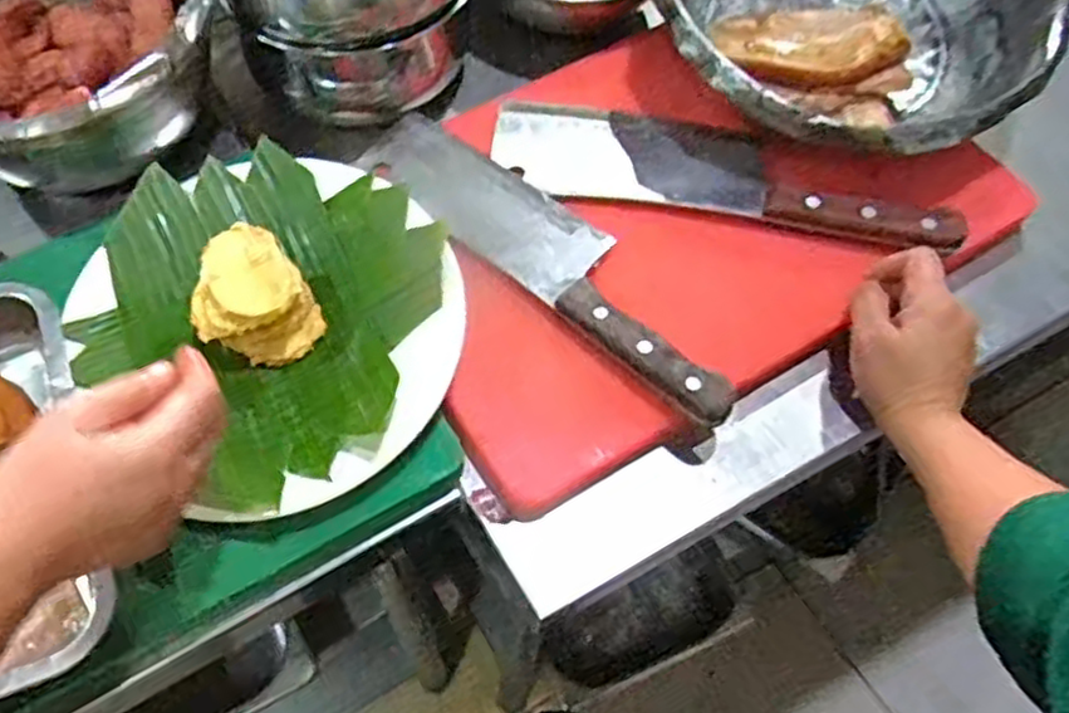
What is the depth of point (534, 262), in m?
0.57
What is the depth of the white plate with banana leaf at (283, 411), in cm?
53.0
